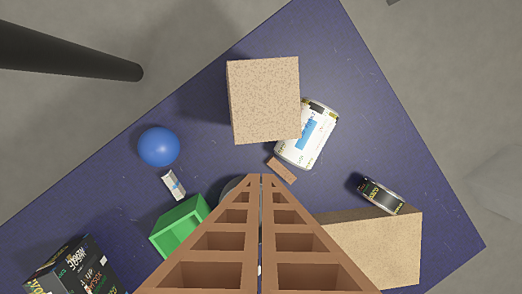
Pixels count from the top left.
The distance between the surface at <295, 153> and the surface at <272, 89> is 6.4 inches.
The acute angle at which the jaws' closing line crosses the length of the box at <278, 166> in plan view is 42 degrees.
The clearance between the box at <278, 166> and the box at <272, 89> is 2.4 inches.
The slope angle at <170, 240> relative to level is 90 degrees.
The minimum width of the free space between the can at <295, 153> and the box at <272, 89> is 0.5 inches.
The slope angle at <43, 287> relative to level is 0 degrees.
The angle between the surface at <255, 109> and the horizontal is 0 degrees.
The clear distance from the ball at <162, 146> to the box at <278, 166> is 6.1 inches.
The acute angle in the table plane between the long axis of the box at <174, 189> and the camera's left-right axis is 61 degrees.
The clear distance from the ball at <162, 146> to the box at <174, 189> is 0.6 inches.
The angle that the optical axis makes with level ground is 77 degrees.
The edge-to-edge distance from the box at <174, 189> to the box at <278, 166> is 6.2 inches.
